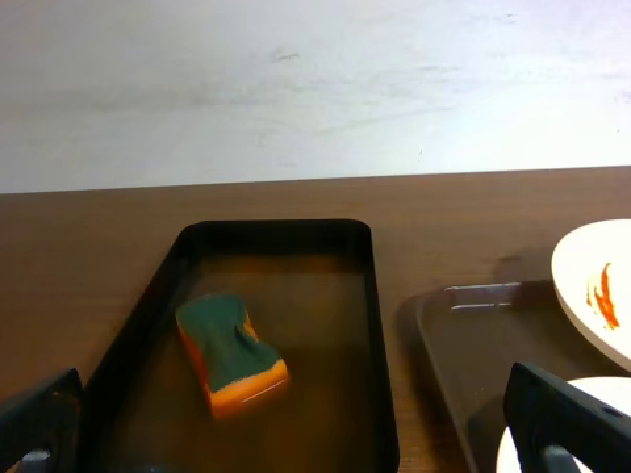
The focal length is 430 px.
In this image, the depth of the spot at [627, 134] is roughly 0.60 m.
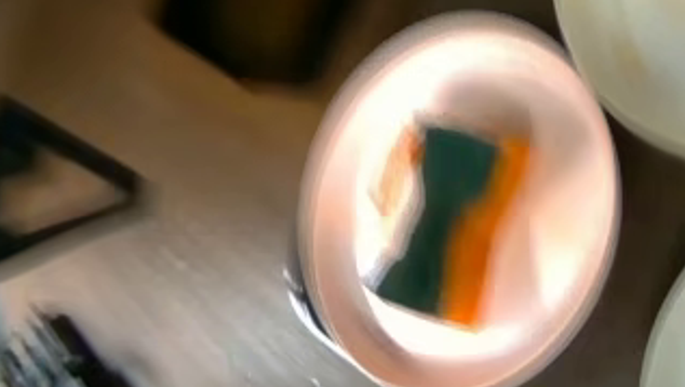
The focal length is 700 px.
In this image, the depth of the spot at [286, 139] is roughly 0.46 m.
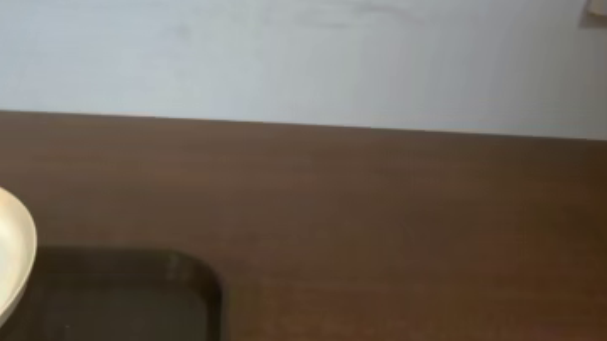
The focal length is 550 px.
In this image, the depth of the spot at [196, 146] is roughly 0.57 m.
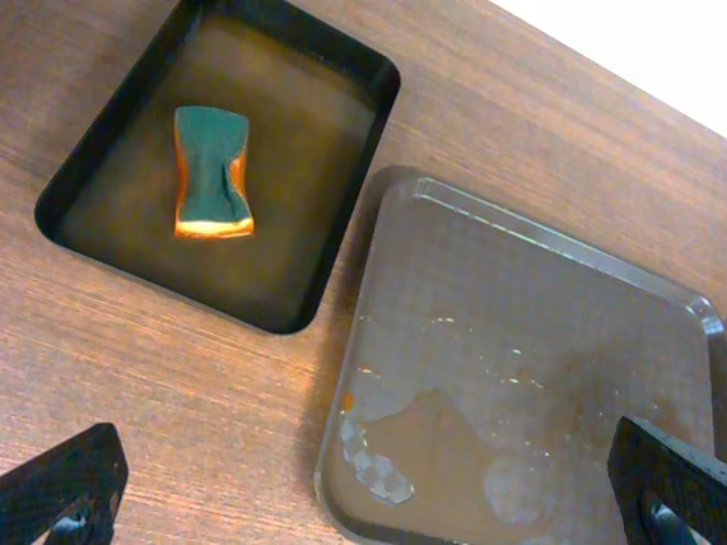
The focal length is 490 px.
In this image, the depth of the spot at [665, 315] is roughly 0.52 m.
